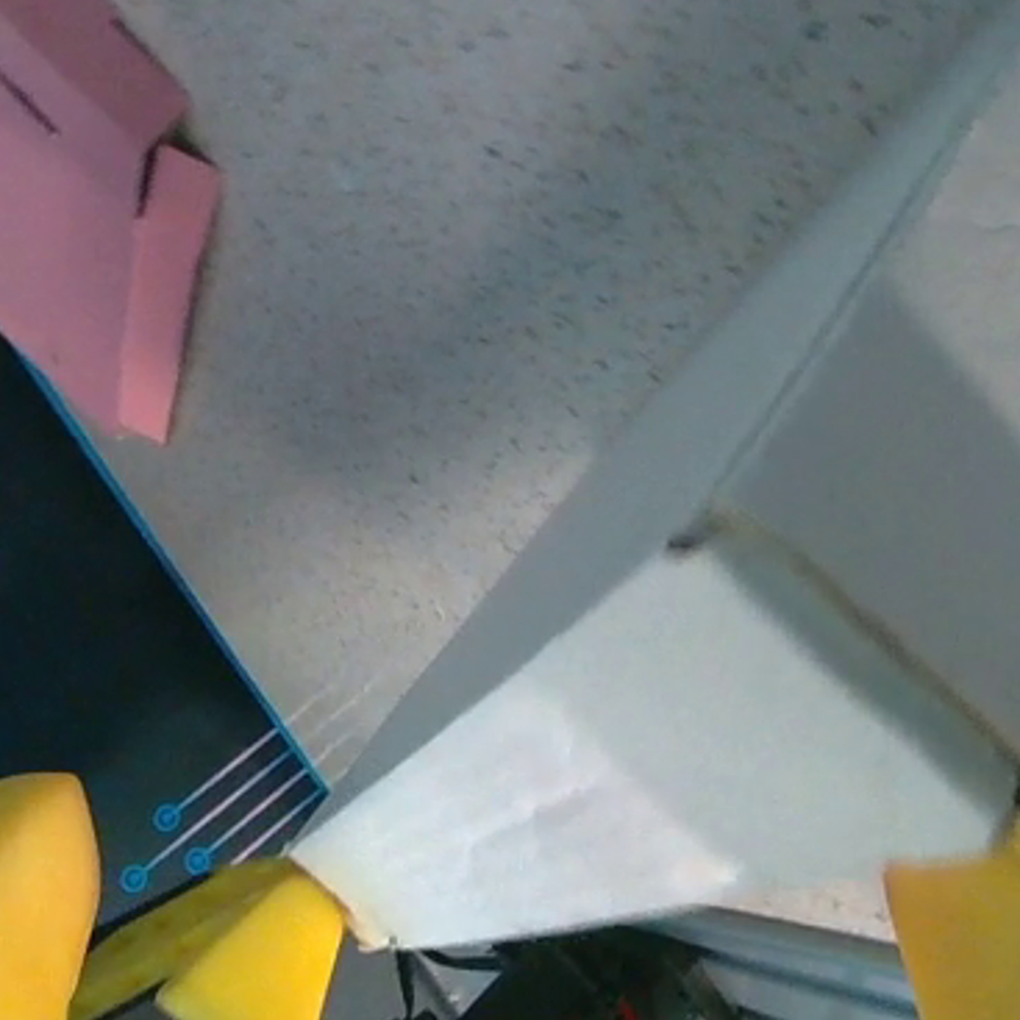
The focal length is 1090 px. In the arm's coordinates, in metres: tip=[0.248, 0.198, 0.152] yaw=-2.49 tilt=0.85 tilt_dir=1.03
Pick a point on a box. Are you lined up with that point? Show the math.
Box: pixel (832, 585)
Where the gripper would land if lowered straight down: (574, 753)
Gap right in the image ≈ 0.015 m
Gap up in the image ≈ 0.033 m
Image right, in the arm's axes = (cos(yaw), sin(yaw)) = (cos(-2.49), sin(-2.49)) = (-0.795, -0.606)
Image up, in the arm's axes = (-sin(yaw), cos(yaw)) = (0.606, -0.795)
Move = gap right · image right + gap up · image up = 0.015 · (-0.795, -0.606) + 0.033 · (0.606, -0.795) = (0.008, -0.035) m
Goal = tip + move = (0.248, 0.198) + (0.008, -0.035) = (0.256, 0.163) m
Length of the move = √(0.008² + (-0.035)²) = 0.036 m
Lined up (within 0.02 m)? 0.036 ≥ 0.02, so no
